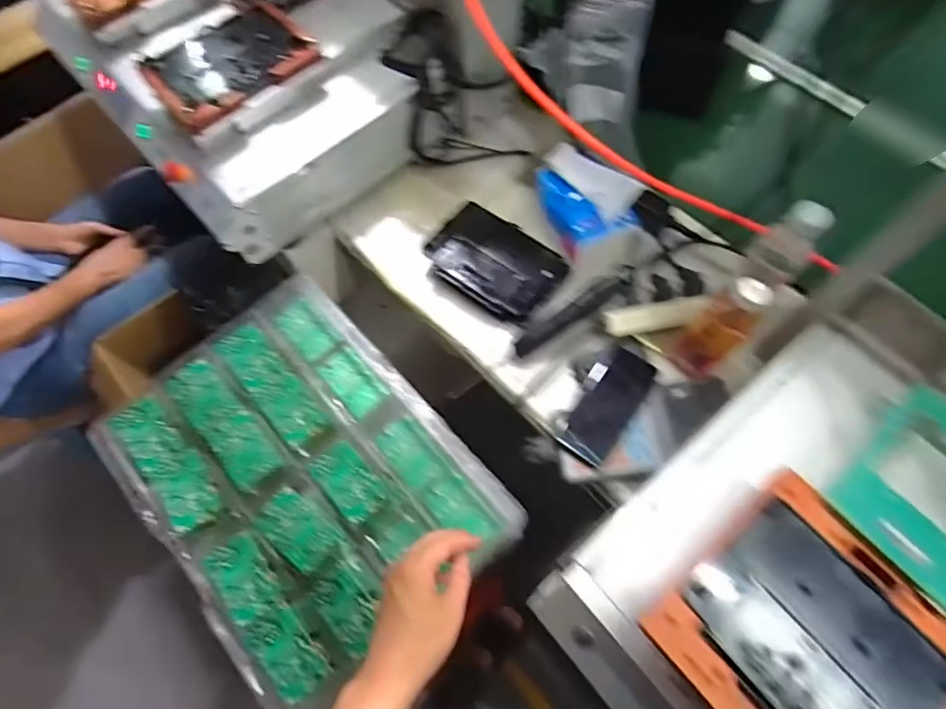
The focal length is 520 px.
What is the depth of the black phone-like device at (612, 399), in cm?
71.5
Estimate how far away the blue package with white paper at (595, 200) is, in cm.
79.3
